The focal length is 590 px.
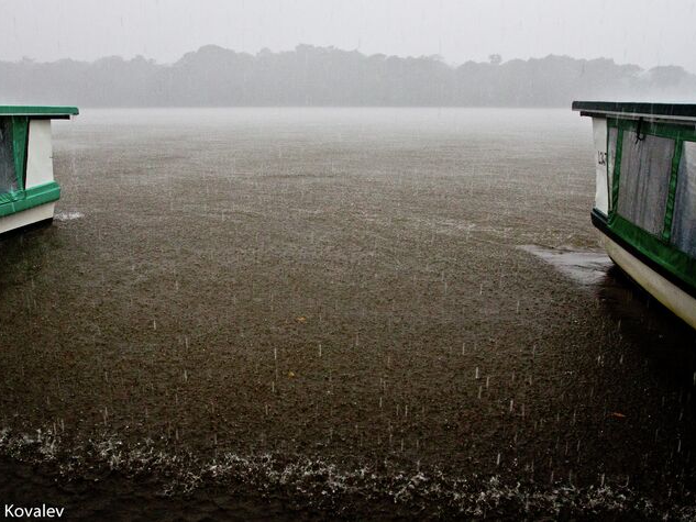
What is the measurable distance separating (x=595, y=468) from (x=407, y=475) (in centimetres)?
107

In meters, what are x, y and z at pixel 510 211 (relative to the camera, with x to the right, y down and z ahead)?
(2.98, -0.91, 10.94)

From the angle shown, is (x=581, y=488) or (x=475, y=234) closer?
(x=581, y=488)

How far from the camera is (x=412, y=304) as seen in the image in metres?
5.95

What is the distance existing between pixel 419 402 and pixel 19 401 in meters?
2.70

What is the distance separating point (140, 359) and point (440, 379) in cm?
232

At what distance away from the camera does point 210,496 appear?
305cm

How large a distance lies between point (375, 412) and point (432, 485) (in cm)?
79

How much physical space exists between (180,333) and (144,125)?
42277 millimetres

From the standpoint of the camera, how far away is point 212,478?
3.18m

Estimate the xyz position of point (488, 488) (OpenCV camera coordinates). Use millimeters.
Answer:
(754, 1222, 3190)

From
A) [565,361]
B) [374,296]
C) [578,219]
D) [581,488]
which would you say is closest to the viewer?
[581,488]

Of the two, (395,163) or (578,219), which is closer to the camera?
(578,219)

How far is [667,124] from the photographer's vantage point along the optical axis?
5407 mm

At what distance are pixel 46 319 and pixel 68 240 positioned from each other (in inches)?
127

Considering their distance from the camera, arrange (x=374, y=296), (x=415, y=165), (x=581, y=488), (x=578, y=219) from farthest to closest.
1. (x=415, y=165)
2. (x=578, y=219)
3. (x=374, y=296)
4. (x=581, y=488)

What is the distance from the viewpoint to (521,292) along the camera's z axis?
6407mm

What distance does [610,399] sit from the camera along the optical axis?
4.17 meters

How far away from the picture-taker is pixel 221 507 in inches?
117

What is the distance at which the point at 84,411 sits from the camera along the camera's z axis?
3753mm

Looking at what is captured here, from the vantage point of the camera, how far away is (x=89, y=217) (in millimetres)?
9689

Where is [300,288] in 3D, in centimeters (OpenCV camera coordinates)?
(-51, 30, 636)

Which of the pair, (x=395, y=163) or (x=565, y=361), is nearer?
(x=565, y=361)
